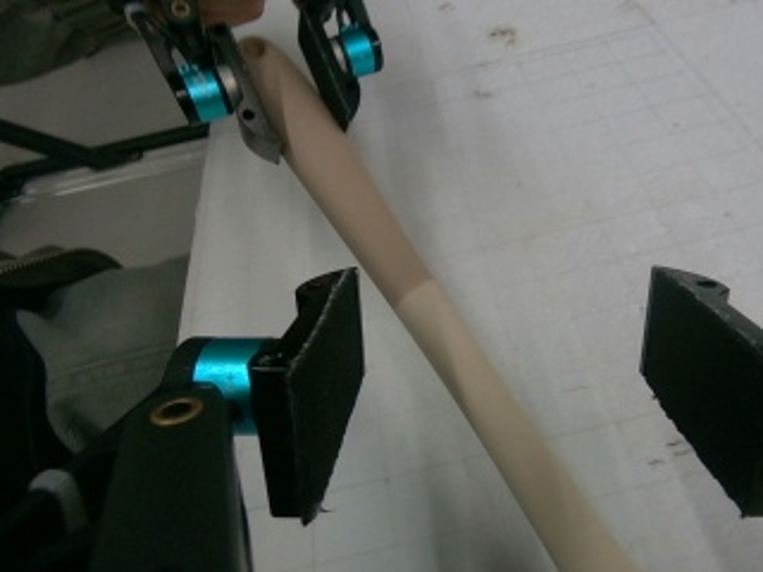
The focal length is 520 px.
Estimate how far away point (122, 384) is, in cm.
25.0
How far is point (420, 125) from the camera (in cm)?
25.5
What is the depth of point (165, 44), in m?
0.160
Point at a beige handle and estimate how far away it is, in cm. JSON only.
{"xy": [323, 158], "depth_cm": 16.4}
